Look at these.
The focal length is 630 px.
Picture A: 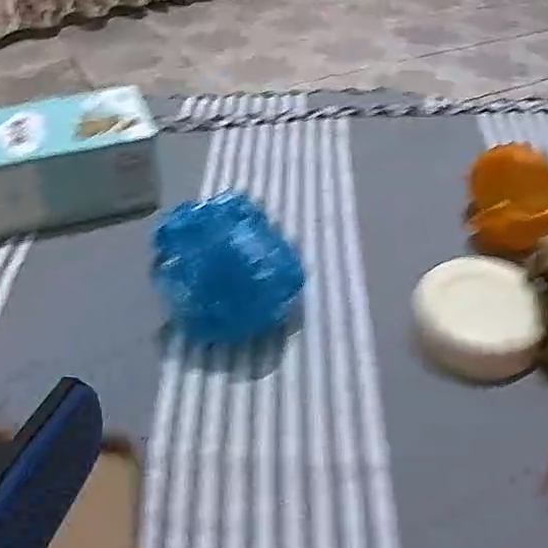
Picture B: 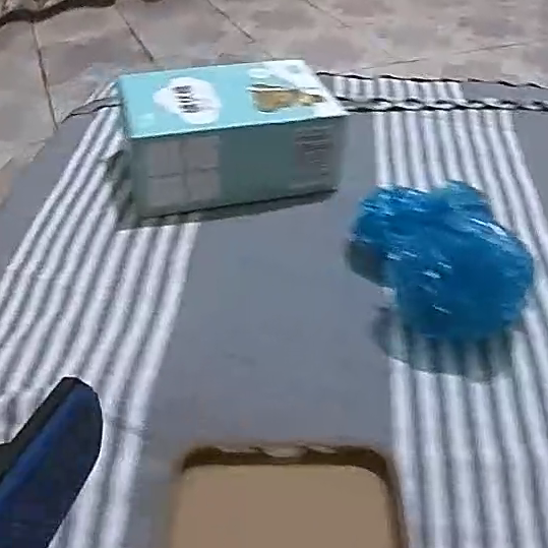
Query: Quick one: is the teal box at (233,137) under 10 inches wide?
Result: yep
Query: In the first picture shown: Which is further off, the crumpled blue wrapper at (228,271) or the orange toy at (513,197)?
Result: the orange toy
